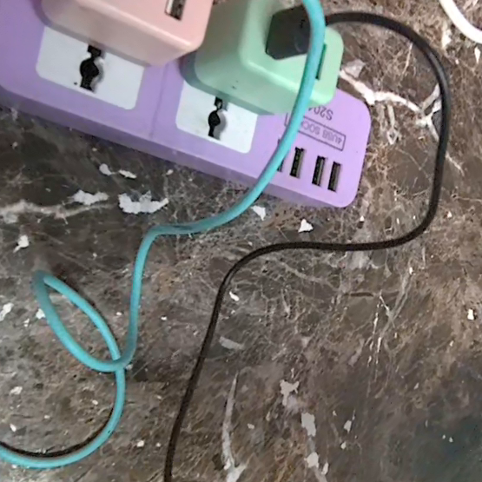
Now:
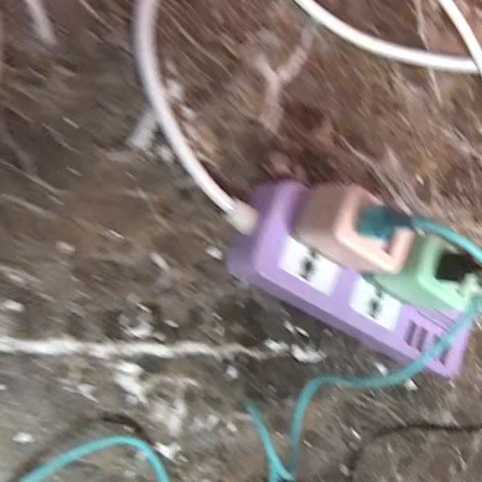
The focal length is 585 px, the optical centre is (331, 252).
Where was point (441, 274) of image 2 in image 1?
[274, 46]
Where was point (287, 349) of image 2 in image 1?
[109, 200]
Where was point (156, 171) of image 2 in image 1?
out of view
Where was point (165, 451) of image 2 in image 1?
out of view
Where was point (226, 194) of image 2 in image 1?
out of view
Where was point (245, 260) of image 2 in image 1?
out of view
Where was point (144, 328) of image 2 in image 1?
out of view
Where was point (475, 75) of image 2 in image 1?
out of view
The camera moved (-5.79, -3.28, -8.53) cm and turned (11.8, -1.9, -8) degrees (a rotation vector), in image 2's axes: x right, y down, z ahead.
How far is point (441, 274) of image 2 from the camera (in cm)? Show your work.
Match in image 1: (274, 46)
Lens distortion: small, but non-square pixels can throw off triangulation
Depth ≈ 27.7 cm
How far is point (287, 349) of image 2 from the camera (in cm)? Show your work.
Match in image 1: (109, 200)
Lens distortion: small, but non-square pixels can throw off triangulation
Depth ≈ 32.4 cm
